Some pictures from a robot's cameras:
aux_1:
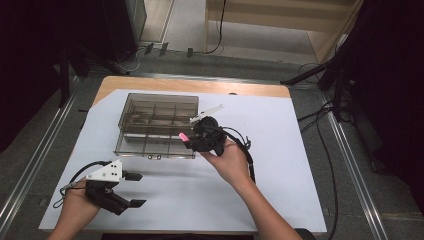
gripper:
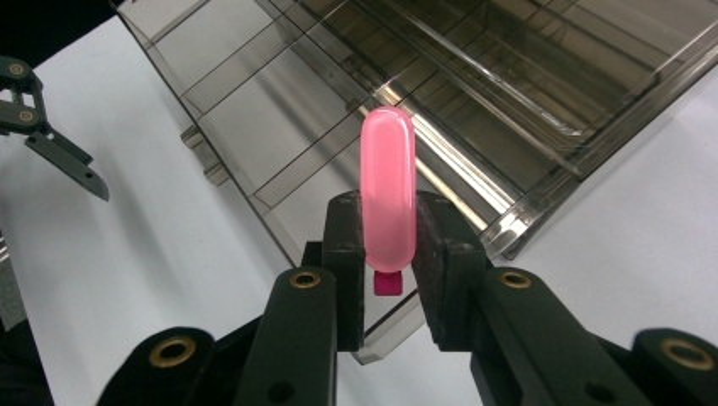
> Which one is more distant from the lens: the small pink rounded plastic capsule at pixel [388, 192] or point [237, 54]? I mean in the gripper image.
Point [237, 54].
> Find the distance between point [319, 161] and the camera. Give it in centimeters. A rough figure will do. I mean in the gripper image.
About 16 centimeters.
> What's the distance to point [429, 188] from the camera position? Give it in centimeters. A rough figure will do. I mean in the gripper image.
About 22 centimeters.
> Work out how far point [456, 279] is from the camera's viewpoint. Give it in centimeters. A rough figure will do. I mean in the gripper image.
About 7 centimeters.
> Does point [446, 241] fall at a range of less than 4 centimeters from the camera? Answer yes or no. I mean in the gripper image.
No.
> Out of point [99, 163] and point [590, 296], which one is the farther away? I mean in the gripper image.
Point [99, 163].
